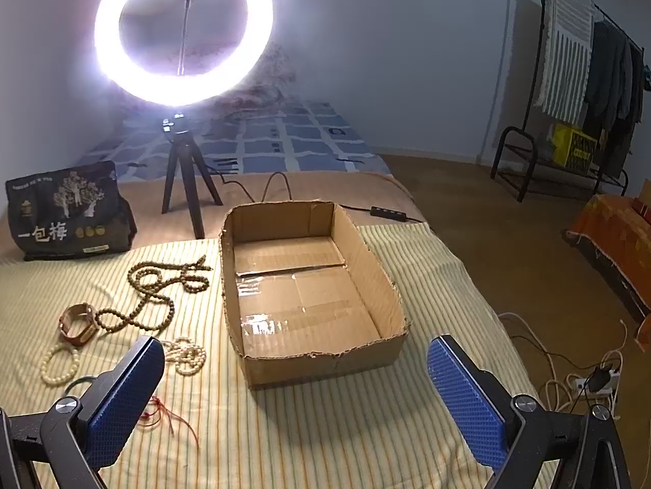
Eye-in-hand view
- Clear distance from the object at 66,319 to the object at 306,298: 6.6 inches
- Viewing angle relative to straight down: 55°
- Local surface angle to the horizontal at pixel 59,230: 63°
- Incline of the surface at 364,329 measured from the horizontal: 2°
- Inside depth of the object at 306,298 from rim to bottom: 2.2 inches
